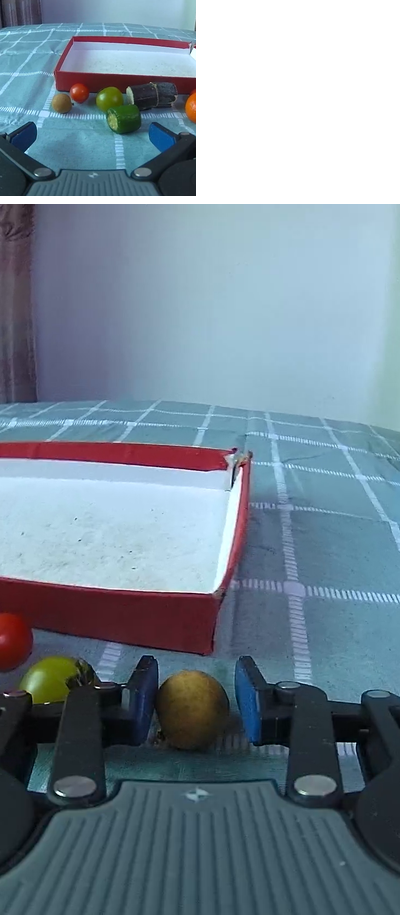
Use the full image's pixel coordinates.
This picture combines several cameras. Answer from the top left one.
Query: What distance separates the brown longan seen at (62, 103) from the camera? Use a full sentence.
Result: The distance from the camera to the brown longan seen at (62, 103) is 21.0 cm.
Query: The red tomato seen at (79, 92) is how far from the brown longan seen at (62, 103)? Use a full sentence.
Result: Taking depth into account, the brown longan seen at (62, 103) and the red tomato seen at (79, 92) are 3.2 cm apart.
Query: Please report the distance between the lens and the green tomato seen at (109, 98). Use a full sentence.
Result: The green tomato seen at (109, 98) appears at a camera distance of 20.9 cm.
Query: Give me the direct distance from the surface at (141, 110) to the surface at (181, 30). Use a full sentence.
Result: The surface at (181, 30) lies at a distance from the surface at (141, 110) of about 64.3 cm.
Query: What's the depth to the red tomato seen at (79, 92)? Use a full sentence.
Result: The range from the camera to the red tomato seen at (79, 92) is 23.0 cm.
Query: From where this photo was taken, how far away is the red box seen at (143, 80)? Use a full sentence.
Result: Seen from the camera, the red box seen at (143, 80) lies at a depth of 24.0 cm.
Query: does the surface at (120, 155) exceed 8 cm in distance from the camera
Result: Yes.
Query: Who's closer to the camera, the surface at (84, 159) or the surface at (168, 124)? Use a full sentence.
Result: For the surface at (84, 159) versus the surface at (168, 124), closer to the camera is the surface at (84, 159).
